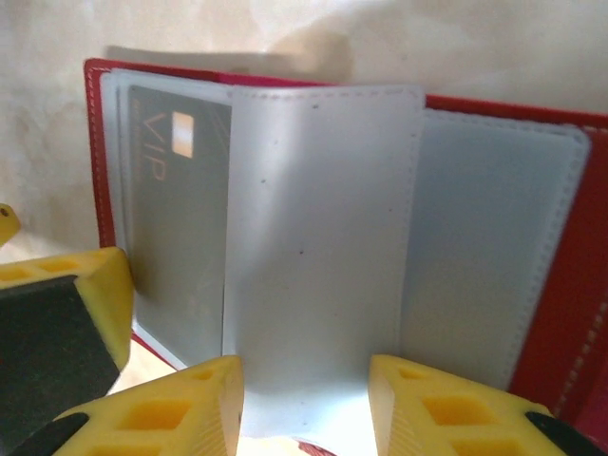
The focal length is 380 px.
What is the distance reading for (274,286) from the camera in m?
0.094

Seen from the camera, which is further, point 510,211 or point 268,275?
point 268,275

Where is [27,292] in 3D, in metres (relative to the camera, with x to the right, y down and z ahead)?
(-0.066, 0.014, 0.088)

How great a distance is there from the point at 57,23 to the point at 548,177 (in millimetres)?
175

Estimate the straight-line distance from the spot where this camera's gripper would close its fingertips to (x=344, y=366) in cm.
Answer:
1.0

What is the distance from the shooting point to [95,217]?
15.5 cm

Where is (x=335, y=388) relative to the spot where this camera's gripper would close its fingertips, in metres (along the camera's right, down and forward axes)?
(0.008, 0.006, 0.005)

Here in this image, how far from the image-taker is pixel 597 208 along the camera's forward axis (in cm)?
6.5

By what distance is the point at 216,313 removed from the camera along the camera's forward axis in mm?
115

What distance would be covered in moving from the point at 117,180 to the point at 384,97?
0.334 ft

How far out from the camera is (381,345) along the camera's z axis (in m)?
0.092

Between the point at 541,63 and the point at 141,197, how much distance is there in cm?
11.7

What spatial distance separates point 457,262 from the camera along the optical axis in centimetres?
7.9

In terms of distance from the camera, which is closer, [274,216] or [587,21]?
[587,21]

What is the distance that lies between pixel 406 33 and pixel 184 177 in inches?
2.80

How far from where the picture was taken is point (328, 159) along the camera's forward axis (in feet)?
0.267

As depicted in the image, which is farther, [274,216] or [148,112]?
[148,112]

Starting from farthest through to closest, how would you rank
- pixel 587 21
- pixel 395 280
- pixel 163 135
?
pixel 163 135 > pixel 395 280 > pixel 587 21

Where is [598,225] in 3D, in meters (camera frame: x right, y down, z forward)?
(0.052, -0.001, 0.065)

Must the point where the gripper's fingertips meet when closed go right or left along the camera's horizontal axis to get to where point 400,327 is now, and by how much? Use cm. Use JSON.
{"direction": "right", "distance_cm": 2.2}

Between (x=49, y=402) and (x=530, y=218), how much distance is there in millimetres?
121

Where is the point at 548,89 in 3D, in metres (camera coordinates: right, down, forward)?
(0.045, -0.026, 0.069)

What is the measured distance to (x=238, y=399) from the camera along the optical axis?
9.1 cm

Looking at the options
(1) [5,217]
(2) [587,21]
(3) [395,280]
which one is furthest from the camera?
(1) [5,217]

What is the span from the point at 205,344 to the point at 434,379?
0.076 meters

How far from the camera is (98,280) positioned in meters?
0.106

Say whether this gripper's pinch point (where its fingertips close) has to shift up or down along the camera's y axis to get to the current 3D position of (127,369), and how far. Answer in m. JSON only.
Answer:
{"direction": "down", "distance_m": 0.025}
